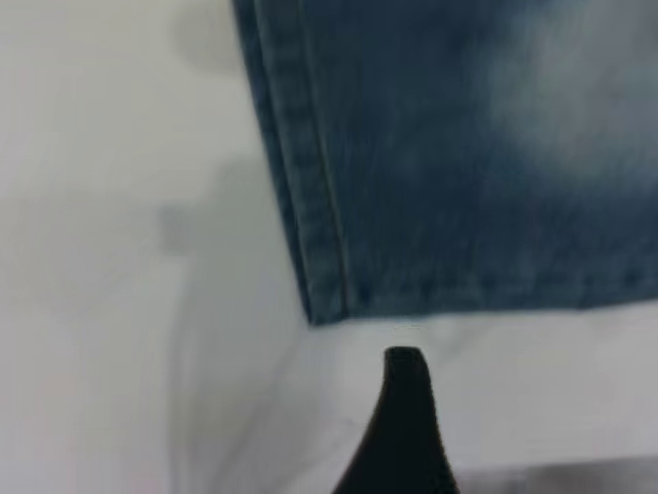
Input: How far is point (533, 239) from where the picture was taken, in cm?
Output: around 29.3 cm
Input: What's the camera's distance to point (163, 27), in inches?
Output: around 10.3 in
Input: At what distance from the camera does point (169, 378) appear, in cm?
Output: around 30.1 cm
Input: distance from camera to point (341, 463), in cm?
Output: around 32.2 cm
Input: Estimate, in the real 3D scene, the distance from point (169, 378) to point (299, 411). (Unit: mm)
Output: around 65 mm
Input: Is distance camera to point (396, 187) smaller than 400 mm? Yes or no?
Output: yes
